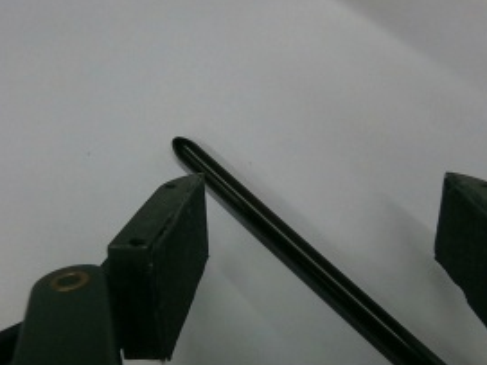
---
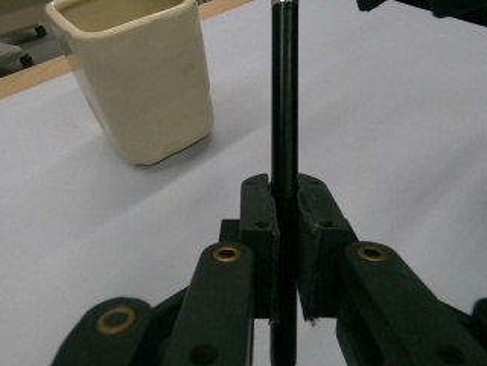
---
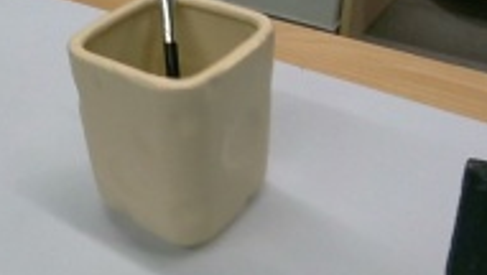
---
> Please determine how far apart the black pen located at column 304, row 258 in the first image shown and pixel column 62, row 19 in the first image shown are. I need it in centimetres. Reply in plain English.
In the real scene, the black pen located at column 304, row 258 in the first image shown and pixel column 62, row 19 in the first image shown are separated by 13.4 cm, point to point.
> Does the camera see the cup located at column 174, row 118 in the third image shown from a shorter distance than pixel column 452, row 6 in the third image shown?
Yes
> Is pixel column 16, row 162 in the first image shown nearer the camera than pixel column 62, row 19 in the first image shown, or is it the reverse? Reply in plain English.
Between pixel column 16, row 162 in the first image shown and pixel column 62, row 19 in the first image shown, the one that comes first in depth is pixel column 16, row 162 in the first image shown.
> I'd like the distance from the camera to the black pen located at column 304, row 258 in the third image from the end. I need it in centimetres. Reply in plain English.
From the lens, the black pen located at column 304, row 258 in the third image from the end is about 10.9 cm away.
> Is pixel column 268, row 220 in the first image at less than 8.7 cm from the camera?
No
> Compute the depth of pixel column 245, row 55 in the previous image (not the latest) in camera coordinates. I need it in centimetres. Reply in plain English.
Seen from the camera, pixel column 245, row 55 in the previous image (not the latest) lies at a depth of 37.5 cm.
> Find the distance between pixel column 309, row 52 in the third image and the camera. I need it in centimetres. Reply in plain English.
The distance from the camera to pixel column 309, row 52 in the third image is 49.8 cm.
